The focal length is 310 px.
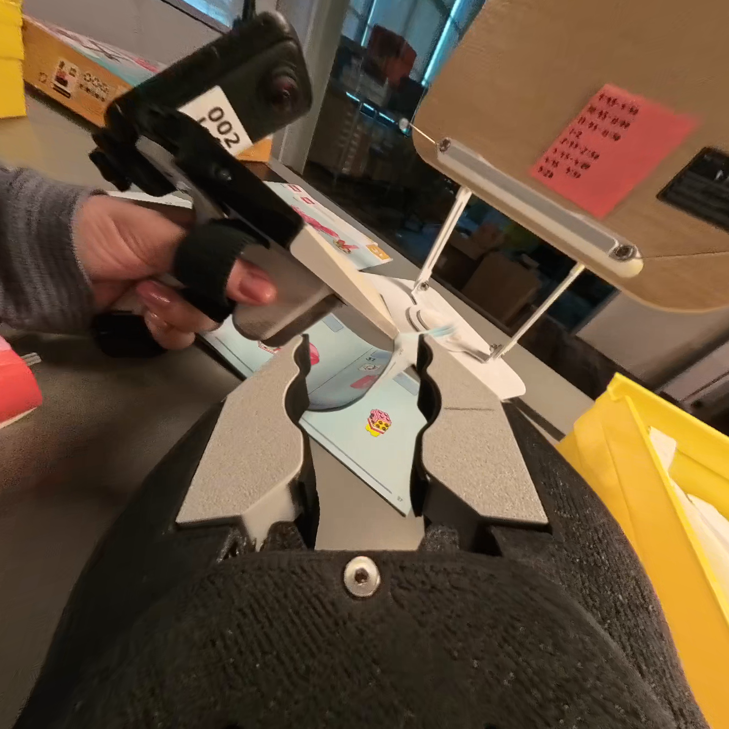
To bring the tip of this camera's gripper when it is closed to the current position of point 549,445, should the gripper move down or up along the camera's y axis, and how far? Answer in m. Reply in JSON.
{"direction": "down", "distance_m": 0.034}

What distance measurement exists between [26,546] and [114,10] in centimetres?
335.8

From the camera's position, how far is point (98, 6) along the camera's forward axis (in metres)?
1.92

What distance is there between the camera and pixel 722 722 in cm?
8.6

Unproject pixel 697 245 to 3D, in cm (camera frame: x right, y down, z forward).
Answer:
(23.8, -8.5, 21.9)

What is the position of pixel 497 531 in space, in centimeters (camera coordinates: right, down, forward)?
(2.6, 3.3, 6.0)

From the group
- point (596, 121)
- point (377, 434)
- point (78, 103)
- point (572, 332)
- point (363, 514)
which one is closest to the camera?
point (363, 514)

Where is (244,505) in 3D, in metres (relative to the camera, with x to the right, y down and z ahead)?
(-0.025, 0.030, 0.065)

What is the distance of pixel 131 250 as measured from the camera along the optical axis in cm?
13.4

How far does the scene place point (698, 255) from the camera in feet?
0.71

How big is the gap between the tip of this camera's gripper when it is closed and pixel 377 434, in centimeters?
9.4

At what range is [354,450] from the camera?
20.3 centimetres

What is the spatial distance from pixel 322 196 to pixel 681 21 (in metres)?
0.48

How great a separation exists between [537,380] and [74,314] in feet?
1.51

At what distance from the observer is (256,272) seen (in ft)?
0.46

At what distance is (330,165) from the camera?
11.249 ft

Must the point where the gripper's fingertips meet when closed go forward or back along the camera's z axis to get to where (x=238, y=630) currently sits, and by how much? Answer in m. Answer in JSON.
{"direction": "back", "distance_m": 0.109}

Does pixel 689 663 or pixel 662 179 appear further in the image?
pixel 662 179

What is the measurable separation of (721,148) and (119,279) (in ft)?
1.26

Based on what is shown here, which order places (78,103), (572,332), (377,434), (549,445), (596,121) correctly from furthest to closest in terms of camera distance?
(572,332), (78,103), (596,121), (377,434), (549,445)

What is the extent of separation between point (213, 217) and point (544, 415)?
0.37m

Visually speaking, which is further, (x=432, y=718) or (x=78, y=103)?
(x=78, y=103)

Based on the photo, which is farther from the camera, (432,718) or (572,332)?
(572,332)

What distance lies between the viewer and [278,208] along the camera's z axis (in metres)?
0.13

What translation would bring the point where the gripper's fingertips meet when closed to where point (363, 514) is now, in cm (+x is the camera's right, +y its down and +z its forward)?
(0.0, 10.0, 2.2)

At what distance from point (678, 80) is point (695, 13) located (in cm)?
4.5

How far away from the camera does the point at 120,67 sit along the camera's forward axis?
1.240ft
